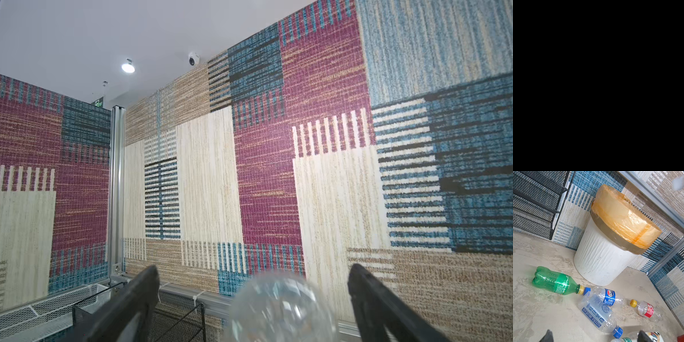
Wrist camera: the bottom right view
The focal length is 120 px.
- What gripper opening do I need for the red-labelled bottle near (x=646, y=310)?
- 5.9cm
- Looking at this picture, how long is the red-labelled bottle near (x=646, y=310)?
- 16.0cm
